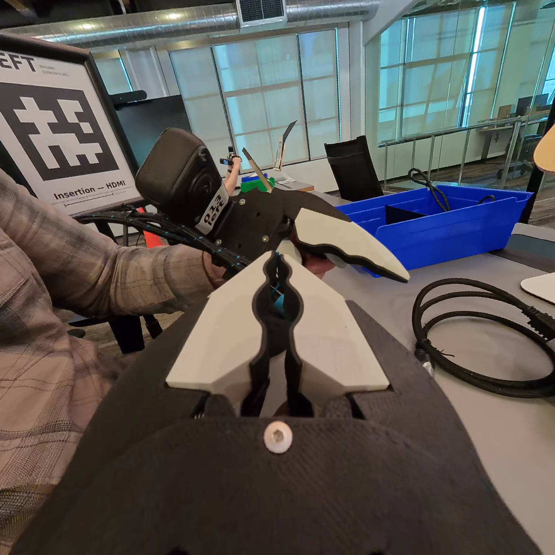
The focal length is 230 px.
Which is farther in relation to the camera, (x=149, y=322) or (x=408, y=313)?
(x=149, y=322)

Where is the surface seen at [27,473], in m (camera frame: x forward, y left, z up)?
(0.158, 0.170, -0.133)

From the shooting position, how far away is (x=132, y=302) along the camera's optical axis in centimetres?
35.6

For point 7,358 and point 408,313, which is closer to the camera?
point 7,358

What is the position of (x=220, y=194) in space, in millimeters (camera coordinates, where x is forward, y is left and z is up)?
(176, 43, 63)

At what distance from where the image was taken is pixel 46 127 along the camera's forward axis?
0.44 metres

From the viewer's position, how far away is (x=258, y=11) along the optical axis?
10.734 ft

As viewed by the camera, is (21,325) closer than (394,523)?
No

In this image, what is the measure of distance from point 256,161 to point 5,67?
16.376ft

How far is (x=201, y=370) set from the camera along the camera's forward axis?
0.220 ft

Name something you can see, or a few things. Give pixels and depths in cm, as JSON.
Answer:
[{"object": "blue bin", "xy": [435, 228], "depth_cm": 39.6}, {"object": "framed marker sign", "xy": [60, 135], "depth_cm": 45.5}]

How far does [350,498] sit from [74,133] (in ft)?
2.28

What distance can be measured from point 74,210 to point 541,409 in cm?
75.0

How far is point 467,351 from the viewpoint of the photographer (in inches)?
10.39

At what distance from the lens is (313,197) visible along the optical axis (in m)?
0.18

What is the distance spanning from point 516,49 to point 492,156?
1751 mm

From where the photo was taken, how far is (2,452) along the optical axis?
16.1 centimetres

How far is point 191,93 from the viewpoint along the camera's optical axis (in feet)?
13.84
